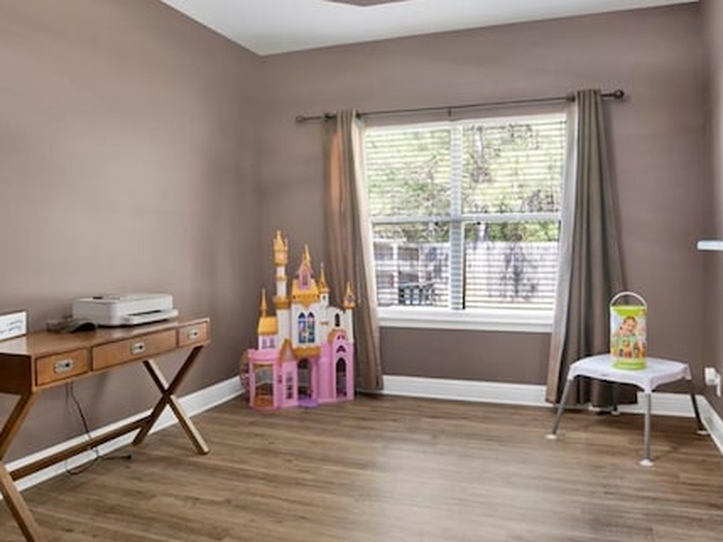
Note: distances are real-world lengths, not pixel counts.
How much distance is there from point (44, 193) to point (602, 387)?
3.50 metres

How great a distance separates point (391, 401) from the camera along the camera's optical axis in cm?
418

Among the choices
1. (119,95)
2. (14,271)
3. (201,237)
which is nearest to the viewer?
(14,271)

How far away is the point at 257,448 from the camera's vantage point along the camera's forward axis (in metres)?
3.24

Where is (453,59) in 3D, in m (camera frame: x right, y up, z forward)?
(0.67, 1.55, 4.12)

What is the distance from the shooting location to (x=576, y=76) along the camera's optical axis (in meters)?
3.84

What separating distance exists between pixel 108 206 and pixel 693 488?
329 centimetres

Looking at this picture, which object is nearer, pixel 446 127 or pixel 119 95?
pixel 119 95

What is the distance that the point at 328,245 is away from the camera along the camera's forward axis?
4403mm

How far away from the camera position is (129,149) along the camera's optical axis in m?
3.35

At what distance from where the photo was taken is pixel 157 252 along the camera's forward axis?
11.8 ft

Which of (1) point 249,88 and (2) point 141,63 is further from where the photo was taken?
(1) point 249,88

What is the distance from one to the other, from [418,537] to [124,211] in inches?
93.6

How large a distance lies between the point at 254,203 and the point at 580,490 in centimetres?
310

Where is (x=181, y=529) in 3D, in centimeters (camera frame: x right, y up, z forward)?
(-72, -104, 234)

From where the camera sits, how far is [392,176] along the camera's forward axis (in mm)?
4404

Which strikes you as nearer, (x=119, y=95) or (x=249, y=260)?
(x=119, y=95)

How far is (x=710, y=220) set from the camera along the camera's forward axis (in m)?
3.48

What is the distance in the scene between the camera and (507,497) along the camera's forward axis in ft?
8.47

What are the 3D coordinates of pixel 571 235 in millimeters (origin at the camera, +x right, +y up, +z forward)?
(1405, 240, 3800)

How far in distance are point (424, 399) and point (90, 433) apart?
2223 millimetres

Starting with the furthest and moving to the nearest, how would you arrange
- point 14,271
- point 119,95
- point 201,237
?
point 201,237
point 119,95
point 14,271

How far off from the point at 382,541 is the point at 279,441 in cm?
125
